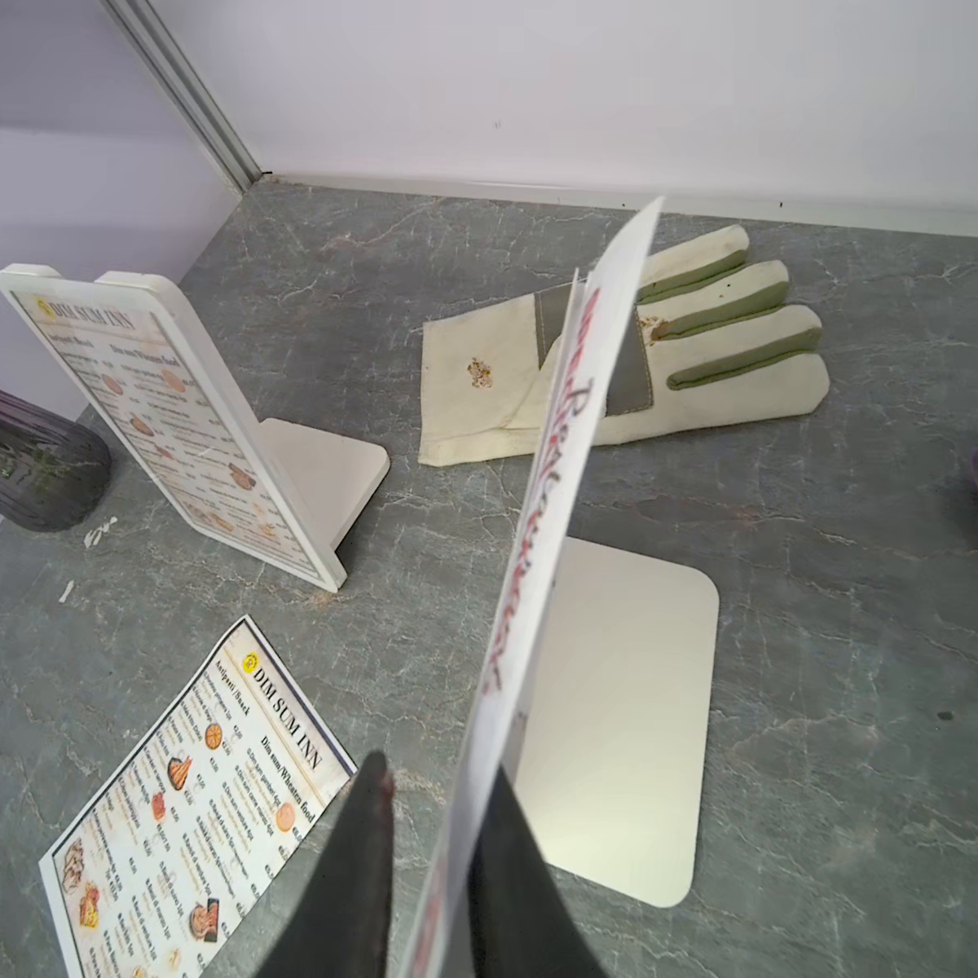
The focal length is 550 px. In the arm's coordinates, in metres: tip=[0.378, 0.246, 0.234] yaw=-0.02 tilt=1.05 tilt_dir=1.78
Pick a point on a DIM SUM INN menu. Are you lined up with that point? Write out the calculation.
DIM SUM INN menu: pixel (167, 857)
Where the gripper would land, going straight down: (592, 817)
Offset right in the picture ≈ -0.262 m
Offset up in the picture ≈ -0.020 m
Picture right, in the arm's axes = (cos(yaw), sin(yaw)) = (cos(-0.02), sin(-0.02)) = (1.000, -0.020)
Picture up, in the arm's axes = (-sin(yaw), cos(yaw)) = (0.020, 1.000)
Move = offset right · picture right + offset up · picture up = -0.262 · (1.000, -0.020) + (-0.020) · (0.020, 1.000) = (-0.262, -0.015) m
Target = tip + move = (0.378, 0.246) + (-0.262, -0.015) = (0.116, 0.231) m
Length of the move = √((-0.262)² + (-0.015)²) = 0.262 m
Lined up (within 0.02 m)? 0.262 ≥ 0.02, so no
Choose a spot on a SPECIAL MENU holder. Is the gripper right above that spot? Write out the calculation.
SPECIAL MENU holder: pixel (270, 486)
Where the gripper would land, going straight down: (592, 817)
Offset right in the picture ≈ -0.140 m
Offset up in the picture ≈ 0.148 m
Picture right, in the arm's axes = (cos(yaw), sin(yaw)) = (cos(-0.02), sin(-0.02)) = (1.000, -0.020)
Picture up, in the arm's axes = (-sin(yaw), cos(yaw)) = (0.020, 1.000)
Move = offset right · picture right + offset up · picture up = -0.140 · (1.000, -0.020) + 0.148 · (0.020, 1.000) = (-0.137, 0.151) m
Target = tip + move = (0.378, 0.246) + (-0.137, 0.151) = (0.241, 0.397) m
Length of the move = √((-0.137)² + 0.151²) = 0.204 m
Lined up (within 0.02 m)? 0.204 ≥ 0.02, so no
